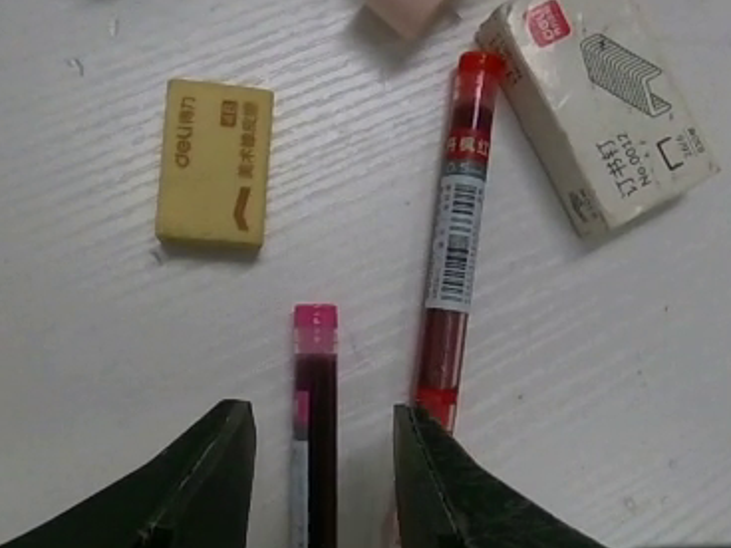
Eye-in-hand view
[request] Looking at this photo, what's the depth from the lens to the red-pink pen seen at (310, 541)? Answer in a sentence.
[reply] The red-pink pen seen at (310, 541) lies at roughly 159 millimetres from the camera.
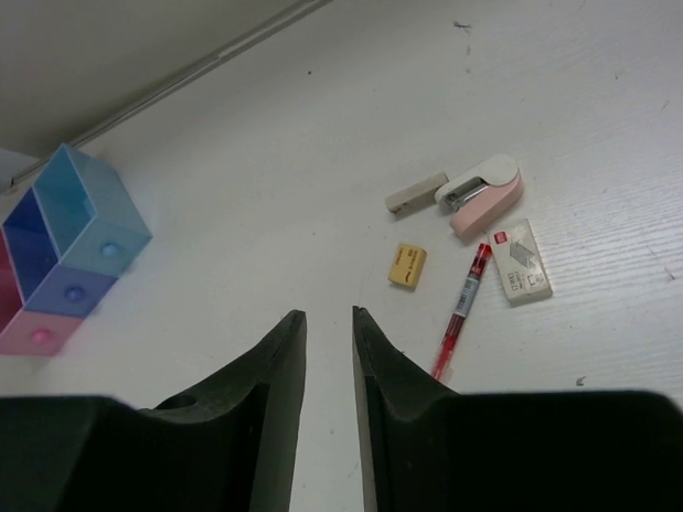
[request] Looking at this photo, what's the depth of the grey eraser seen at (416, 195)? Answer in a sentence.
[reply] The grey eraser seen at (416, 195) lies at roughly 358 millimetres from the camera.
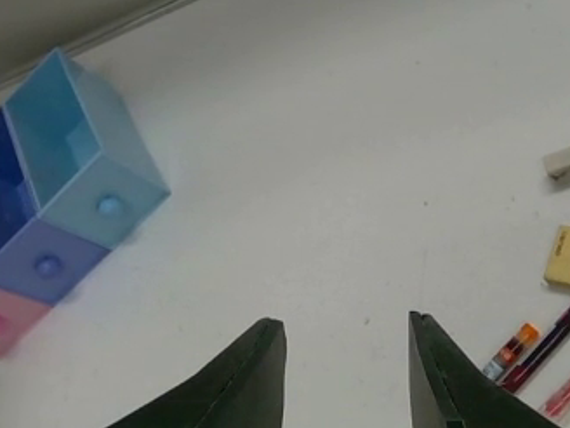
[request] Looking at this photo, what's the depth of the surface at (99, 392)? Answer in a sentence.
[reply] The surface at (99, 392) lies at roughly 547 millimetres from the camera.
